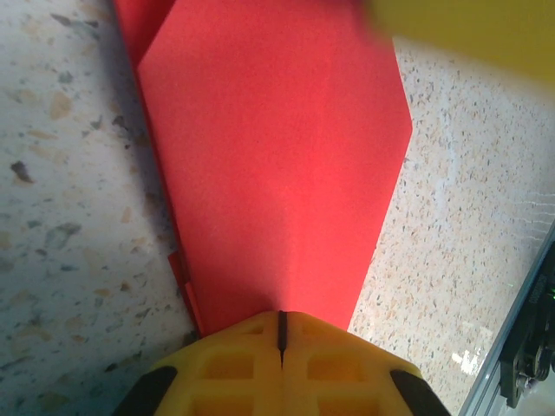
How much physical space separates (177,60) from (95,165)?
2.4 centimetres

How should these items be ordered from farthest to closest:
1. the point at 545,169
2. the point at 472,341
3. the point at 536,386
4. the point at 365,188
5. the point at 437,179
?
the point at 536,386, the point at 545,169, the point at 472,341, the point at 437,179, the point at 365,188

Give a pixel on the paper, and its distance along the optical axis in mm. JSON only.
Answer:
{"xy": [277, 156], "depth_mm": 83}

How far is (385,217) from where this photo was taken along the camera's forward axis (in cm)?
12.7

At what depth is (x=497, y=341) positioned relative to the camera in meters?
0.273

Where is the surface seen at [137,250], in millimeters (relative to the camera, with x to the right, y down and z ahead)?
(-28, 9, 68)

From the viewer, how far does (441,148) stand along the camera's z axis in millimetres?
158

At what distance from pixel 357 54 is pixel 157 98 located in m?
0.065

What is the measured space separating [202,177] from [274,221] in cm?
2.3

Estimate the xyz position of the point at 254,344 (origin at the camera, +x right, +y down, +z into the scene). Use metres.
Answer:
(-0.005, 0.029, 0.071)

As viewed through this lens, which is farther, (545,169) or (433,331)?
(545,169)

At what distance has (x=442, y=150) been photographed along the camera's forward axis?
6.25 inches

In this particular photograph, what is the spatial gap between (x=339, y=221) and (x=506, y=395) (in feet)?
1.042

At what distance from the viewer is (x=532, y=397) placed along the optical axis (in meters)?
0.392

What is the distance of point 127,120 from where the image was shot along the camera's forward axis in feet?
0.208

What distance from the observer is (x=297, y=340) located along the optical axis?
73mm

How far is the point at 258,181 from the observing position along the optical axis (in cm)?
8.0

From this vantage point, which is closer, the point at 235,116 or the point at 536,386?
the point at 235,116
